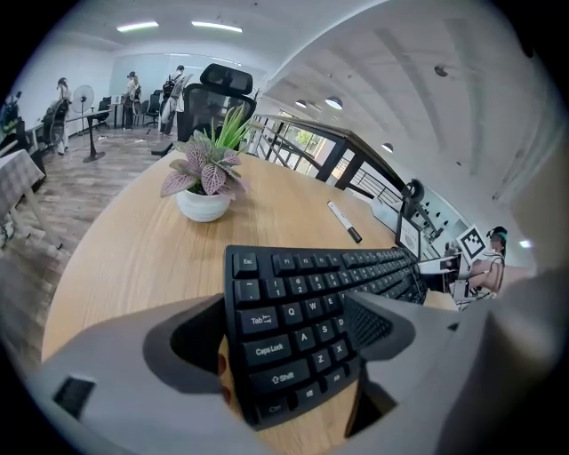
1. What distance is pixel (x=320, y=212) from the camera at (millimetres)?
309
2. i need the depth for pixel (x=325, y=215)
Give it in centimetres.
31.3
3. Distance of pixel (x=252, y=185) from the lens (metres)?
0.268
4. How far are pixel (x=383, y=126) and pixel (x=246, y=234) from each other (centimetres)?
724.3
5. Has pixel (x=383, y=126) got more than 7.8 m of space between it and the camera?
No.
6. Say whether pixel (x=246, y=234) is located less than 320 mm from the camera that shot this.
Yes.
